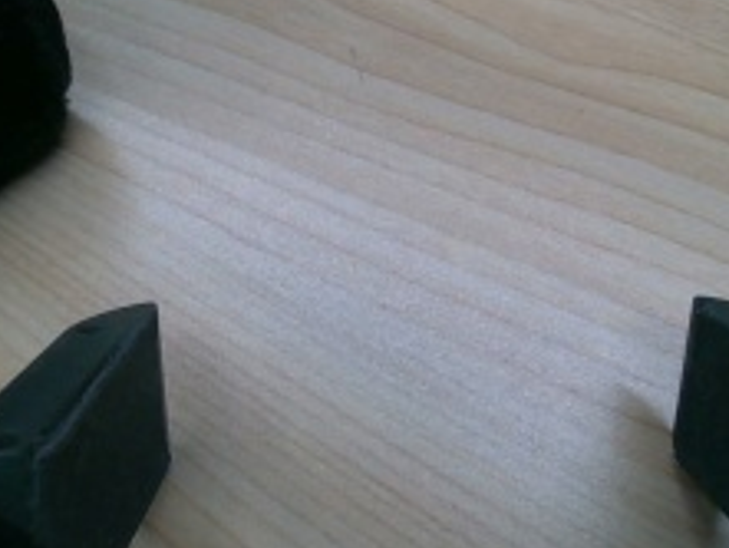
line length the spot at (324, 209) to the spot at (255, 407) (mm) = 38
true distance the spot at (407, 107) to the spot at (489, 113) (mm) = 16
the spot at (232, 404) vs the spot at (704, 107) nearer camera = spot at (232, 404)
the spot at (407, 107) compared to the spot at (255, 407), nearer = spot at (255, 407)
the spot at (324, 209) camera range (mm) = 126
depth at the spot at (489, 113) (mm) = 139
